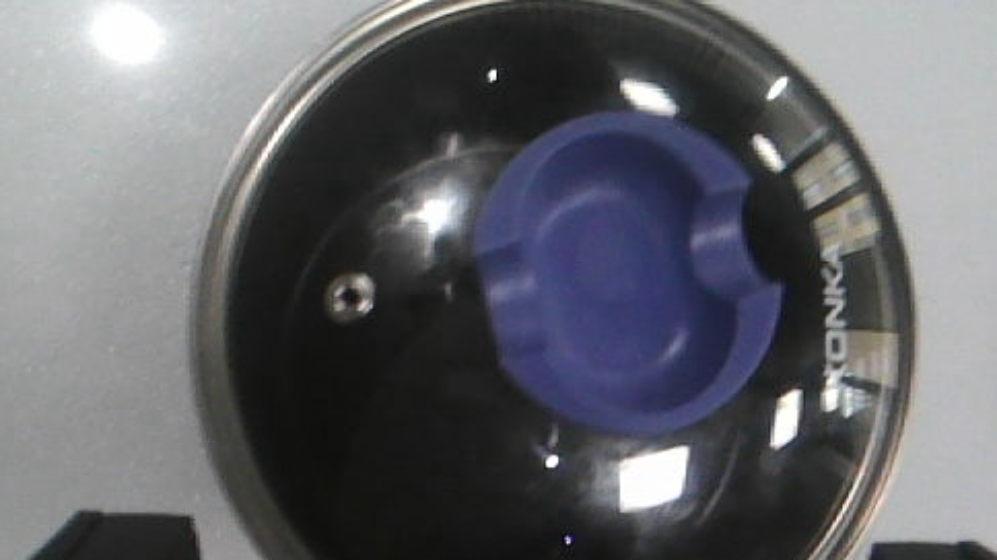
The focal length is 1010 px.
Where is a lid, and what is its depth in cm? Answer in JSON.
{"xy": [557, 301], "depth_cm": 18.7}
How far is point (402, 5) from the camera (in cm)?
23.7
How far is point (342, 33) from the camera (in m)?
0.23
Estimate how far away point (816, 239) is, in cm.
24.6
